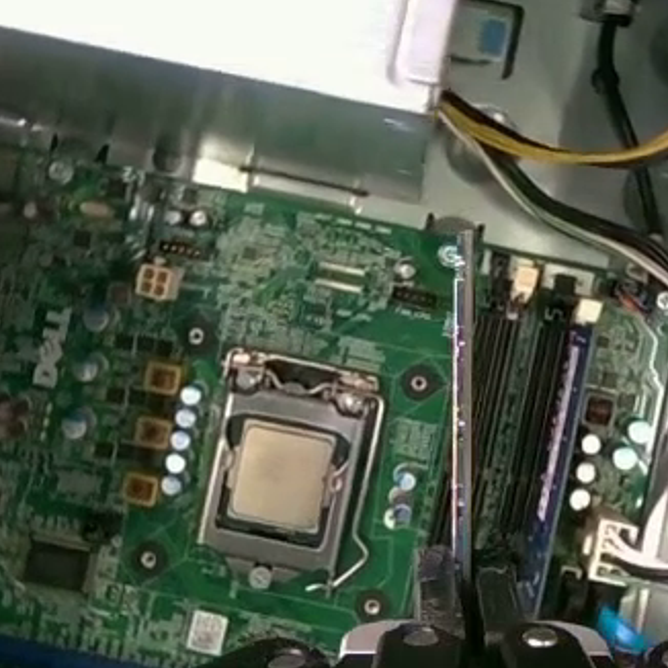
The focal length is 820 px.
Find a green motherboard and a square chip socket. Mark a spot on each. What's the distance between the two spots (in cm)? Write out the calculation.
Green motherboard: at (197, 371), depth ≈ 26.9 cm
Square chip socket: at (302, 423), depth ≈ 26.4 cm
Difference across the image ≈ 3.9 cm
Depth difference = 26.9 - 26.4 = 0.5 cm
Straight-line distance = √(difference across the image² + depth difference²) = √(3.9² + 0.5²) = 3.9 cm
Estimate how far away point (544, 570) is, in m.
0.255
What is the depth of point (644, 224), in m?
0.281
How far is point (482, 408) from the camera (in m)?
0.263
